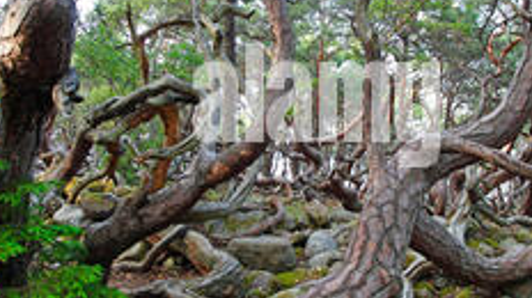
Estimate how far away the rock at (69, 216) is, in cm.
517.8
